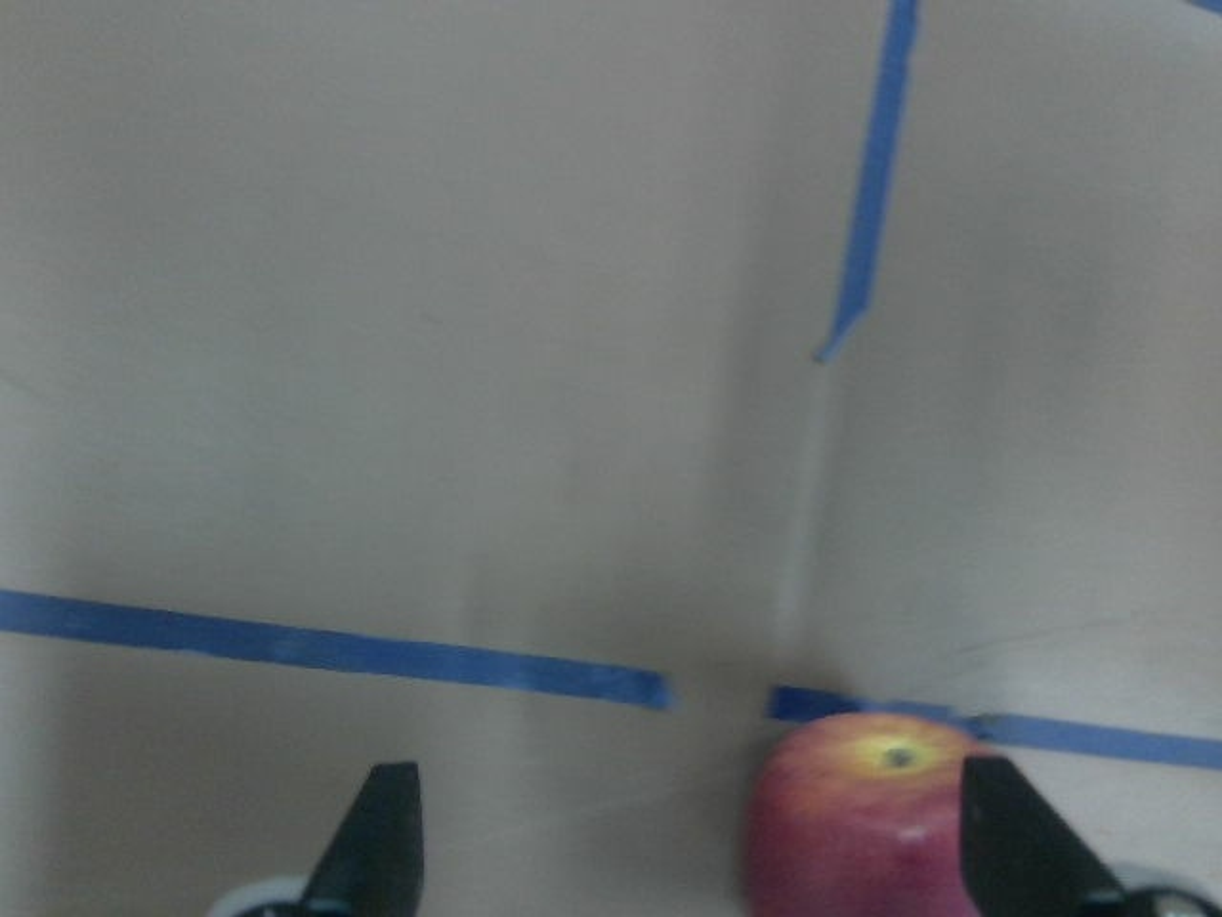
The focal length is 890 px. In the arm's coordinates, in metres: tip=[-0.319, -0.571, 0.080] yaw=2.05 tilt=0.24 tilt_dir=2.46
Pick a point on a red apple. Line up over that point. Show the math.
Red apple: at (854, 801)
Where the gripper would land: (596, 665)
Offset right in the image ~ 0.057 m
Offset up in the image ~ -0.029 m
Image right, in the arm's axes = (cos(yaw), sin(yaw)) = (cos(2.05), sin(2.05)) = (-0.461, 0.887)
Image up, in the arm's axes = (-sin(yaw), cos(yaw)) = (-0.887, -0.461)
Move = offset right * image right + offset up * image up = 0.057 * (-0.461, 0.887) + (-0.029) * (-0.887, -0.461) = (-0.001, 0.064) m
New position = tip + move = (-0.319, -0.571) + (-0.001, 0.064) = (-0.320, -0.507) m
Length of the move = sqrt((-0.001)**2 + 0.064**2) = 0.064 m
Already lined up (within 0.02 m)? 0.064 >= 0.02, so no
